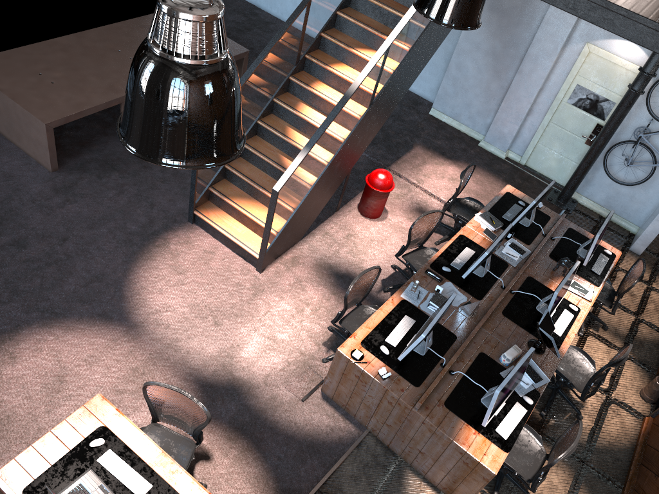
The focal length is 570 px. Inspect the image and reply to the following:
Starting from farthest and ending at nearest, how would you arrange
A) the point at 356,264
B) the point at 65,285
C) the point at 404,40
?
the point at 356,264 → the point at 404,40 → the point at 65,285

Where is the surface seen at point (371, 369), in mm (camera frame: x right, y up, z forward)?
(385, -1137, 5292)

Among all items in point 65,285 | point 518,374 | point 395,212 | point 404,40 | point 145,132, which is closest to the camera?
point 145,132

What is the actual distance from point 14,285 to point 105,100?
2.72m

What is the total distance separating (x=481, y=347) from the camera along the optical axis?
579cm

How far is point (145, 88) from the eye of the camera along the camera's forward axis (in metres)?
1.76

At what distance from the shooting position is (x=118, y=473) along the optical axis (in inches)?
162

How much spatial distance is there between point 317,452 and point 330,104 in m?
4.03

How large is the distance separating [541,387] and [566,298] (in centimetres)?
145

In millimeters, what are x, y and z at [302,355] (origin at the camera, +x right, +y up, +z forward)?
(-286, -1162, 6118)

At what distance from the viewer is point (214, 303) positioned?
635 cm

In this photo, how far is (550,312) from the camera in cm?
606

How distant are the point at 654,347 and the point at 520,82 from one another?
14.8ft

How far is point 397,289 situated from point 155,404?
3.52 meters

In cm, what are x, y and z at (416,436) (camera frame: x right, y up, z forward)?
(80, -174, 525)

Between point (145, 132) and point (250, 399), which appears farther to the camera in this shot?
point (250, 399)

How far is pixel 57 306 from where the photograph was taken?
586 centimetres

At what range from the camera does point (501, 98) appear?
970 cm

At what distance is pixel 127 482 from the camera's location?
13.4 ft

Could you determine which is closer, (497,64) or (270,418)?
(270,418)

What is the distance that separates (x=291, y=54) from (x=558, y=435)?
5.31 meters

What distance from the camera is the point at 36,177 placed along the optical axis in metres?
7.10

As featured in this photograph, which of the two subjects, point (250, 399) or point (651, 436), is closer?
point (250, 399)
